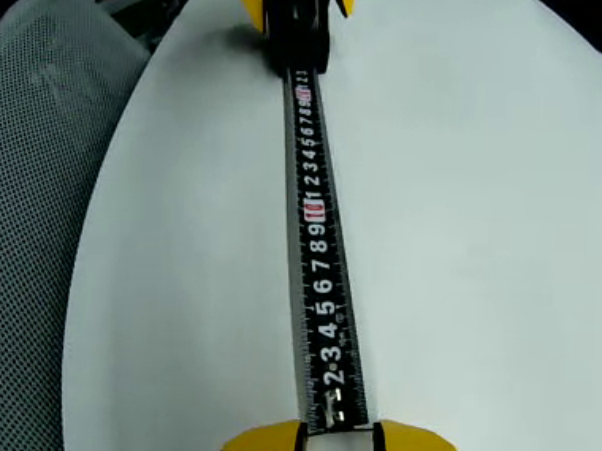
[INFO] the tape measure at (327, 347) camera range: 0.138 m
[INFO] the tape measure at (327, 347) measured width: 0.025 m
